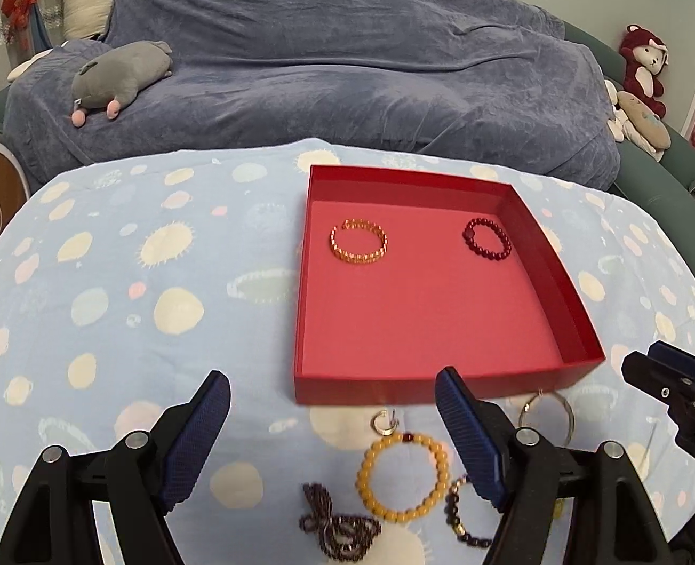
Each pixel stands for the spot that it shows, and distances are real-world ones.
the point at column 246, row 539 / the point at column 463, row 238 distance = 34.4 centimeters
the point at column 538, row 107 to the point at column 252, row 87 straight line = 97.6 centimeters
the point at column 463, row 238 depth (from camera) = 34.9 centimeters
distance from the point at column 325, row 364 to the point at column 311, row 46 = 117.3 centimeters
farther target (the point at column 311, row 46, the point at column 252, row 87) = the point at column 311, row 46
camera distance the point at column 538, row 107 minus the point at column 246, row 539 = 76.3 centimeters
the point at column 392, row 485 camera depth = 18.4 centimeters
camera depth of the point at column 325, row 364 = 23.7 centimeters
